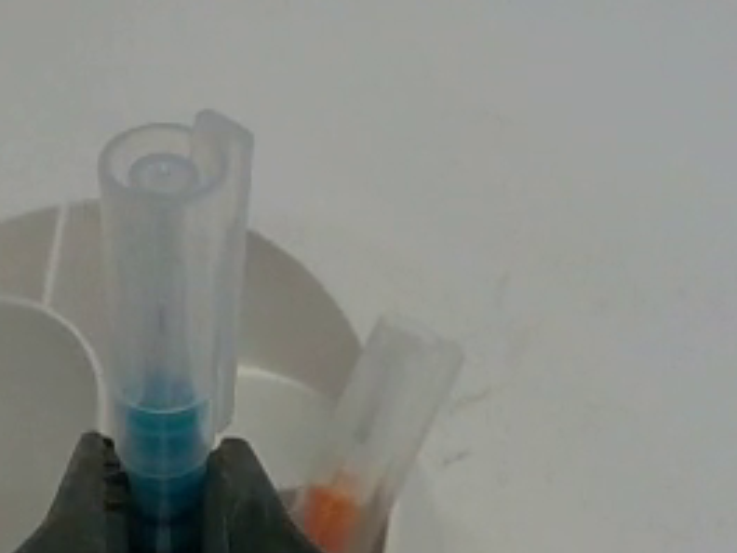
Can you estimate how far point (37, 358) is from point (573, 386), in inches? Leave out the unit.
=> 5.8
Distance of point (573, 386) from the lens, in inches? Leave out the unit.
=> 11.5
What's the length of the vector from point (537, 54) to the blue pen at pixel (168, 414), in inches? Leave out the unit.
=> 10.9
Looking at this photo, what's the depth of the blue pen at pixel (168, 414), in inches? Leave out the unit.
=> 4.3
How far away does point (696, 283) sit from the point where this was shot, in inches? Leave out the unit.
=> 11.9
